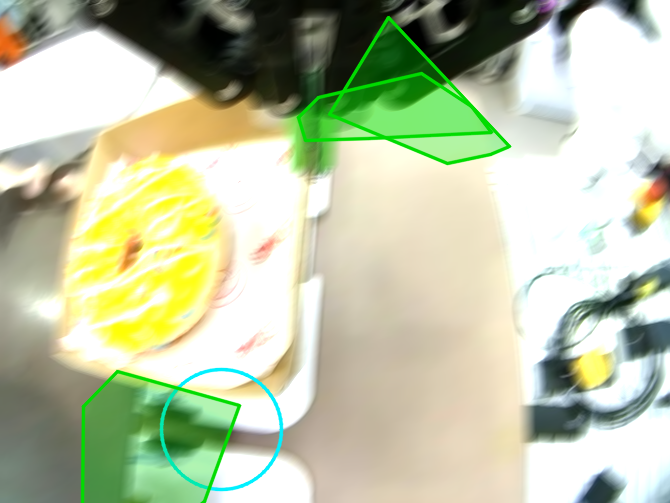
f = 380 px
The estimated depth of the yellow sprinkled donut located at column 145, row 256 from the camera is 154 millimeters.
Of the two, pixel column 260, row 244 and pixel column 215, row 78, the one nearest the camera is pixel column 215, row 78.
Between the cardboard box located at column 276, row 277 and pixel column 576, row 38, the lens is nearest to the cardboard box located at column 276, row 277.
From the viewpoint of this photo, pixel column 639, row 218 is 603 millimeters away.
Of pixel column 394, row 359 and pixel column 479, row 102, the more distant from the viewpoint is pixel column 479, row 102.
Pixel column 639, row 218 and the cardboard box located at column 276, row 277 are 789 millimeters apart.
